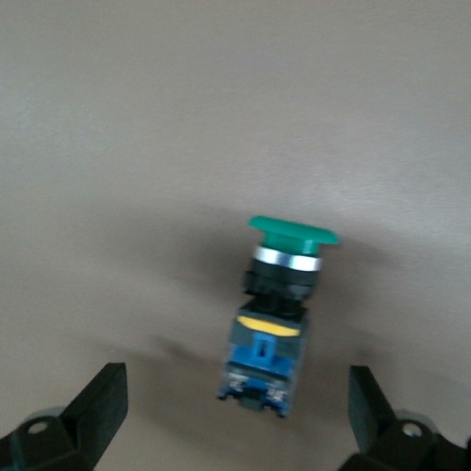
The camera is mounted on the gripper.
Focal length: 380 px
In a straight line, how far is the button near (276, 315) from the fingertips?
3.5cm

